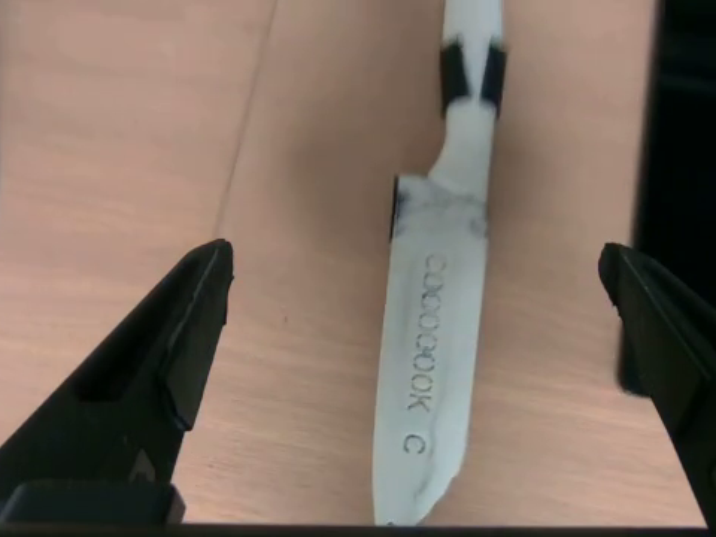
Seen from the camera, the point at (492, 208) lies at a depth of 23 centimeters.
Comparing the point at (169, 145) and the point at (436, 366), the more distant object is the point at (169, 145).
When the point at (90, 160) and the point at (651, 464) are compared by distance to the camera, the closer is the point at (651, 464).
From where the picture was taken, the white knife seen at (430, 372) is about 21 centimeters away.
The point at (378, 334) sits 22 centimeters from the camera.
